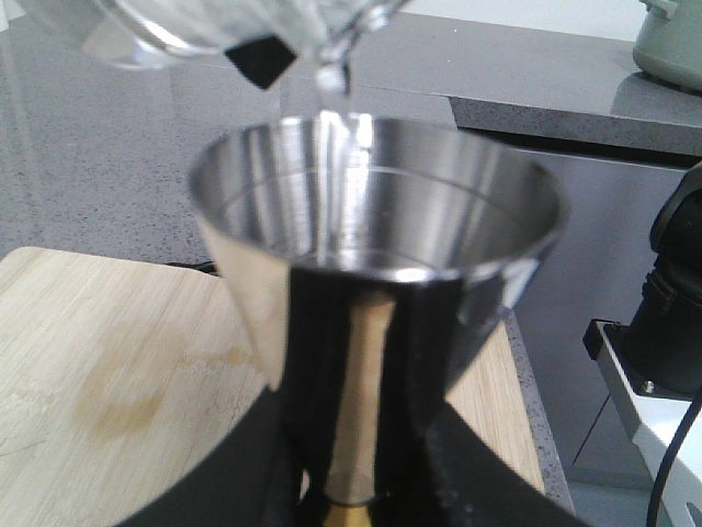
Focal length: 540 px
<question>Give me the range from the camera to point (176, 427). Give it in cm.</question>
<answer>Estimated at 22.3 cm.</answer>
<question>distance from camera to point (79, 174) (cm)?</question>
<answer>That's 42.8 cm.</answer>
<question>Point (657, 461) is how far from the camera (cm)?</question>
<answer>It's roughly 37.5 cm from the lens.</answer>
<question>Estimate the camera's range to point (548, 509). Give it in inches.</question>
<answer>Its depth is about 2.4 in.</answer>
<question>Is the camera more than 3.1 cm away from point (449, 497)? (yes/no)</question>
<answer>yes</answer>
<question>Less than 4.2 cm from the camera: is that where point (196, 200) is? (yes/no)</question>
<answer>no</answer>
